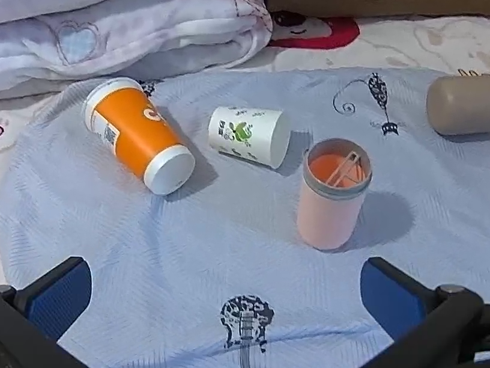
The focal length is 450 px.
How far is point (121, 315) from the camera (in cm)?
41.1
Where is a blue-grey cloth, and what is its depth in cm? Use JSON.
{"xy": [210, 290], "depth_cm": 42.8}
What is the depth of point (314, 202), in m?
0.384
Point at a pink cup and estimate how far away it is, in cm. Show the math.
Pixel: (330, 205)
Edges: (300, 190), (364, 198)
Size in pixels = √((364 − 300)² + (198 − 190)²) = 64 px
True size ≈ 5.7 cm
Distance = focal length × true size ÷ size in pixels = 450 × 5.7 ÷ 64 = 40.1 cm
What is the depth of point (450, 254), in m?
0.431
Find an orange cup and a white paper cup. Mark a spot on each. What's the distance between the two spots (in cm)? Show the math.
Orange cup: pixel (124, 118), depth ≈ 48.9 cm
White paper cup: pixel (247, 132), depth ≈ 48.6 cm
Offset in the image plane ≈ 13.7 cm
Depth offset = 48.9 − 48.6 = 0.3 cm
Distance = √(offset in the image plane² + depth offset²) = √(13.7² + 0.3²) = 13.7 cm
